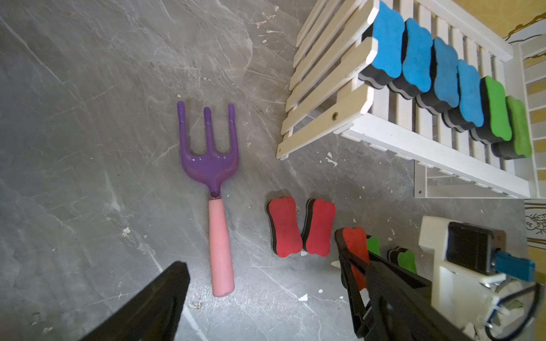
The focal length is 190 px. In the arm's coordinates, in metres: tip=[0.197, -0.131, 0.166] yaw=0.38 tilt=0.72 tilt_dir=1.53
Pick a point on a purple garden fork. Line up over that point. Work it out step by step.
Purple garden fork: pixel (213, 167)
Spot straight below the gripper: (231, 228)
Error right in the image ≈ -0.027 m
Error up in the image ≈ 0.073 m
Image right, in the arm's axes = (cos(yaw), sin(yaw)) = (cos(0.38), sin(0.38)) = (0.929, 0.371)
Image up, in the arm's axes = (-sin(yaw), cos(yaw)) = (-0.371, 0.929)
Move = error right × image right + error up × image up = -0.027 × (0.929, 0.371) + 0.073 × (-0.371, 0.929) = (-0.052, 0.058) m
Goal = tip + move = (0.197, -0.131) + (-0.052, 0.058) = (0.145, -0.073) m
Length of the move = √((-0.052)² + 0.058²) = 0.078 m
Lined up before moving (within 0.02 m)? 0.078 ≥ 0.02, so no
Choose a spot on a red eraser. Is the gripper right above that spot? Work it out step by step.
Red eraser: pixel (279, 207)
Spot straight below the gripper: (231, 228)
Error right in the image ≈ 0.060 m
Error up in the image ≈ 0.026 m
Image right, in the arm's axes = (cos(yaw), sin(yaw)) = (cos(0.38), sin(0.38)) = (0.929, 0.371)
Image up, in the arm's axes = (-sin(yaw), cos(yaw)) = (-0.371, 0.929)
Move = error right × image right + error up × image up = 0.060 × (0.929, 0.371) + 0.026 × (-0.371, 0.929) = (0.046, 0.046) m
Goal = tip + move = (0.197, -0.131) + (0.046, 0.046) = (0.243, -0.085) m
Length of the move = √(0.046² + 0.046²) = 0.065 m
Lined up (within 0.02 m)? 0.065 ≥ 0.02, so no
